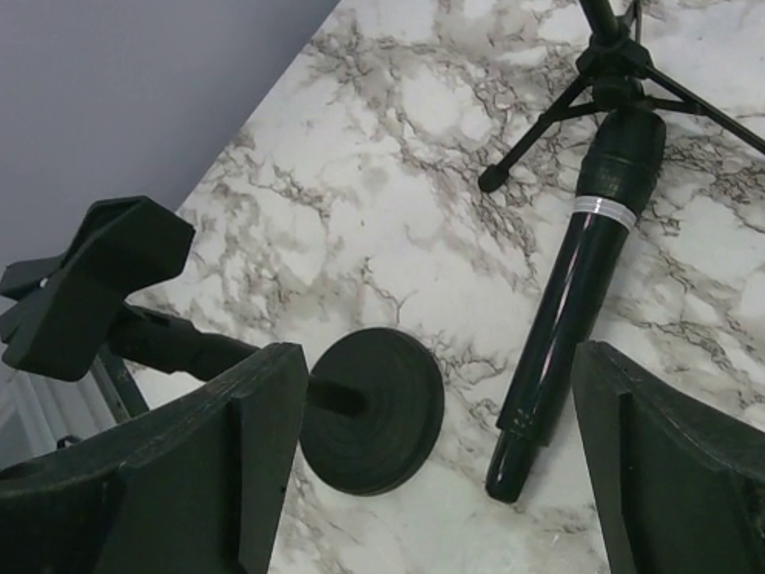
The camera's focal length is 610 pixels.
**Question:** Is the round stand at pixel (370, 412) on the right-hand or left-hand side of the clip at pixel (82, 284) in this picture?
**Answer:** right

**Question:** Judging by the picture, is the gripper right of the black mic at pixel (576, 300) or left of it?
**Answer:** left

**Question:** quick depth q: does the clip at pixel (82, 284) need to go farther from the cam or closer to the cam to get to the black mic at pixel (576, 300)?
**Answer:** farther

